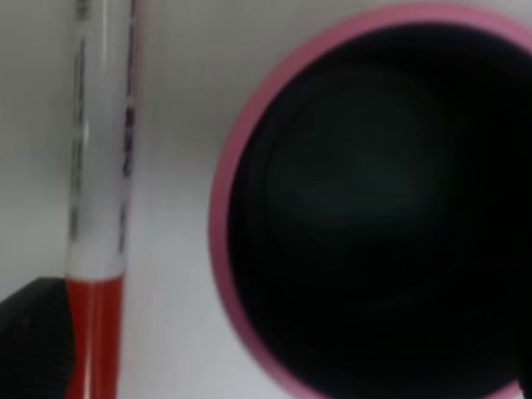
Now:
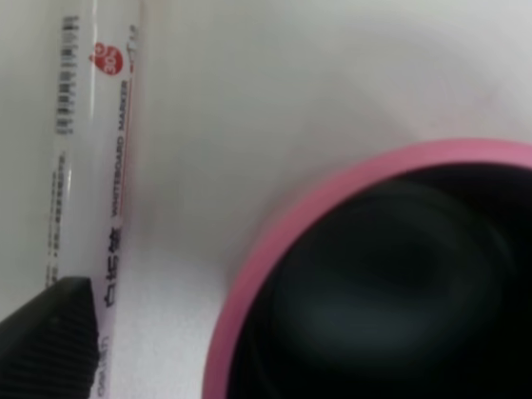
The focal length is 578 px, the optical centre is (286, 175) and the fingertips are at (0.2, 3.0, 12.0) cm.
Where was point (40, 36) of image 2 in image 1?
out of view
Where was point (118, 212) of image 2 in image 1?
[132, 94]
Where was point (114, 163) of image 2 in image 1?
[127, 48]
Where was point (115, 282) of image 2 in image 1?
[131, 154]
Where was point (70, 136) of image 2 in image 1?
[89, 22]
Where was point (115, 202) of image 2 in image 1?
[129, 83]
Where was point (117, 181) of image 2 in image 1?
[130, 65]
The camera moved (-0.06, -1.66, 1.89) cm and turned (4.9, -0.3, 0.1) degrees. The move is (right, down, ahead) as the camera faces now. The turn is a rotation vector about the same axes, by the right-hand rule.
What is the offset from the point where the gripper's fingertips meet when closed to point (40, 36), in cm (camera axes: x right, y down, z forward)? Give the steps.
In image 1: out of view, so can't triangulate
Depth ≈ 14.0 cm
Right of the camera = (x - centre x) * depth / focal length = (40 - 286) * 14.0 / 578 = -6.0 cm
Down from the camera = (y - centre y) * depth / focal length = (36 - 175) * 14.0 / 578 = -3.4 cm
Offset = (right, down, depth) - fingertips = (-6.0, -3.4, 14.0) - (0.2, 3.0, 12.0) = (-6.2, -6.4, 2.0) cm
Between the fingers? no
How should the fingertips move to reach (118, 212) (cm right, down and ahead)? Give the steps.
In image 1: (132, 94)
Lens distortion: small
Without the rotation = (132, 94) rotated by (-4.9, 0.3, -0.1) degrees = (136, 144)
Disparity in y = 144 - 212 = -68 px
Pixels from centre = 144 - 175 = -31 px
Depth = (focal length * move down - pixels from centre * move ahead) / disparity = (578 * (-1.66) - (-31) * 1.89) / (-68) = (-959.48 - (-58.59)) / (-68) = -900.89 / (-68) = 13.2 cm
Right of the camera = (x - centre x) * depth / focal length = (118 - 286) * 13.2 / 578 = -3.8 cm
Down from the camera = (y - centre y) * depth / focal length = (212 - 175) * 13.2 / 578 = 0.8 cm
Offset = (right, down, depth) - fingertips = (-3.8, 0.8, 13.2) - (0.2, 3.0, 12.0) = (-4.0, -2.2, 1.2) cm
Between the fingers? no
